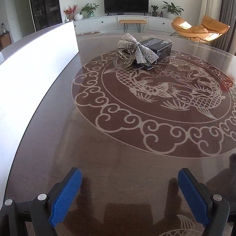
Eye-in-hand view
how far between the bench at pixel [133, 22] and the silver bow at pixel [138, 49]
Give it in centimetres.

249.4 cm.

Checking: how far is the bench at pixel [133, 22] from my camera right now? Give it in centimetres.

202.6 cm.

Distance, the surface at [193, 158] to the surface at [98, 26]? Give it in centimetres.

302.9 cm.

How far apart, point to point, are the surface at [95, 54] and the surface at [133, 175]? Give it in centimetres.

30.7 cm.

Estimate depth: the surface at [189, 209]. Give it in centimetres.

8.9 cm.

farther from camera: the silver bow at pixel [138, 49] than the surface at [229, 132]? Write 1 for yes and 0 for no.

1

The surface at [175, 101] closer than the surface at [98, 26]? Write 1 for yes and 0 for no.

1

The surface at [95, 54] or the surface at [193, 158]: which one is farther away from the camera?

The surface at [95, 54].

